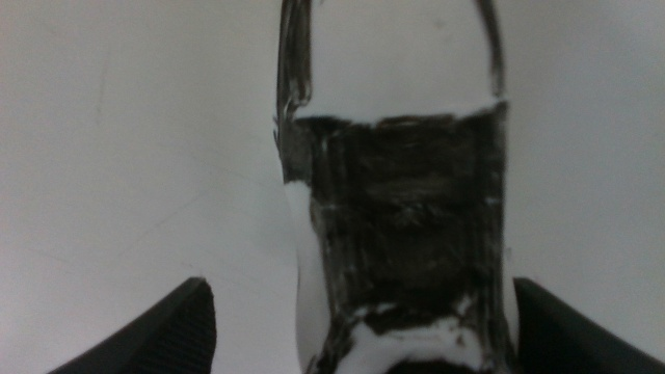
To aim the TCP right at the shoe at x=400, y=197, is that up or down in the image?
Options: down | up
up
